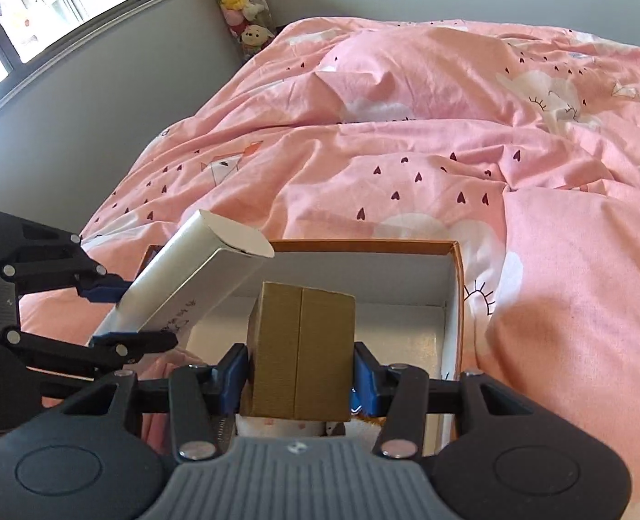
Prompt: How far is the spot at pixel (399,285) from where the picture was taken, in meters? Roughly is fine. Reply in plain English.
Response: Its depth is about 0.3 m.

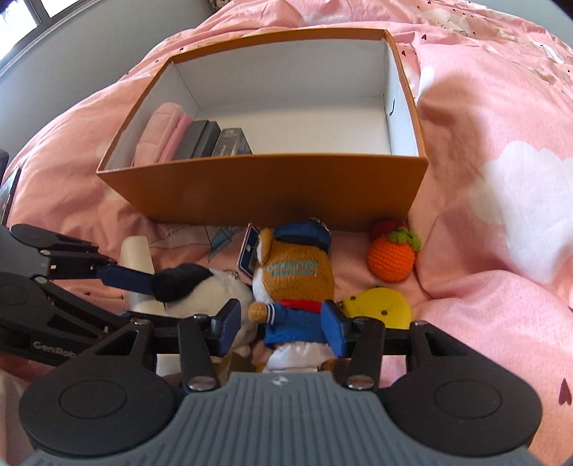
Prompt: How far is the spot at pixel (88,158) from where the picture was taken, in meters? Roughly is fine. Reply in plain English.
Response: Its depth is about 0.3 m.

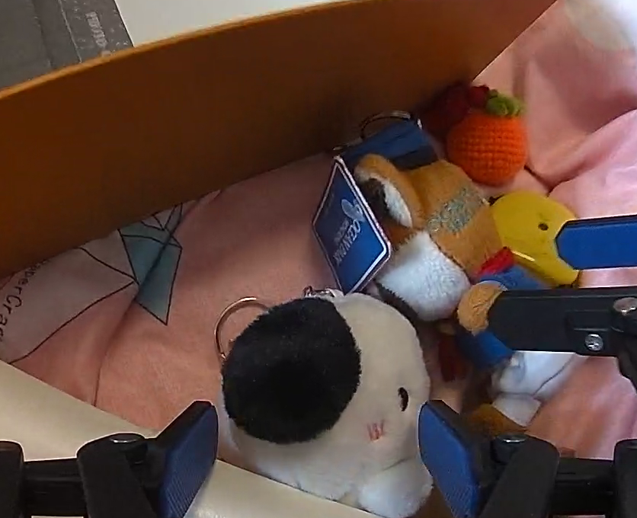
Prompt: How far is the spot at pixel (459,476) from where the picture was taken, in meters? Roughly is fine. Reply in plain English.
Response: Its depth is about 0.1 m.

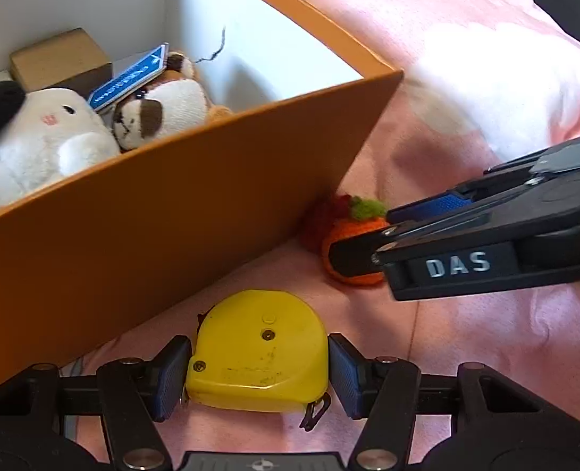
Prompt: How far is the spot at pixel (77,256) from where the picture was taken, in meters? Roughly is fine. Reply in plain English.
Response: Its depth is about 0.1 m.

